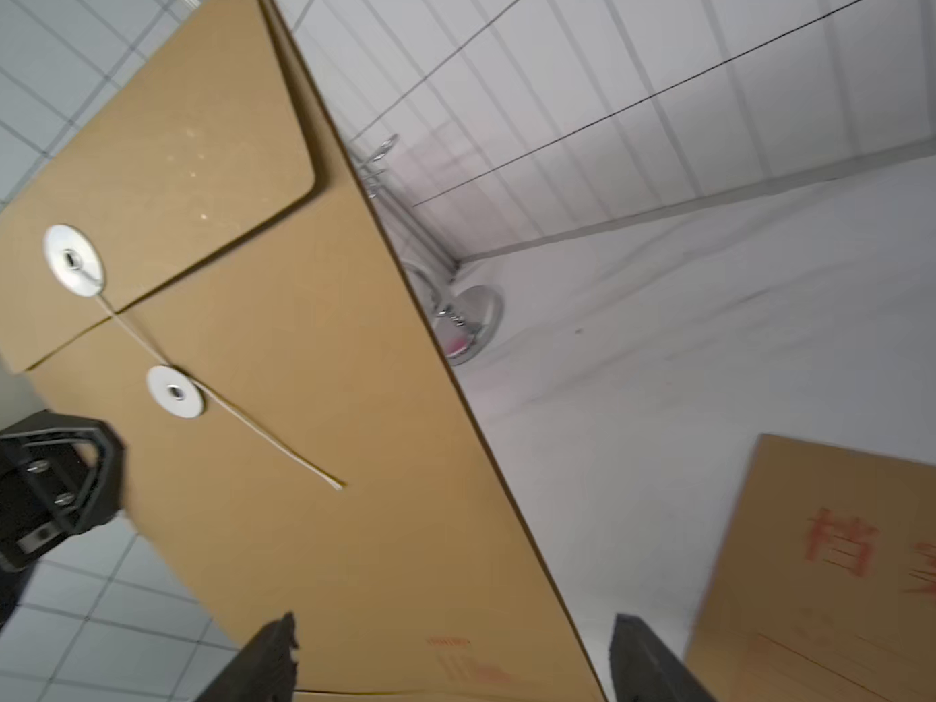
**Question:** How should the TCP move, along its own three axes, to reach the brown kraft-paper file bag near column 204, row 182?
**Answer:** Left 2.8 inches / up 3.1 inches / forward 3.0 inches

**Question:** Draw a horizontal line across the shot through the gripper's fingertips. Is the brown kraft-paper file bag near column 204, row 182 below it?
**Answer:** No

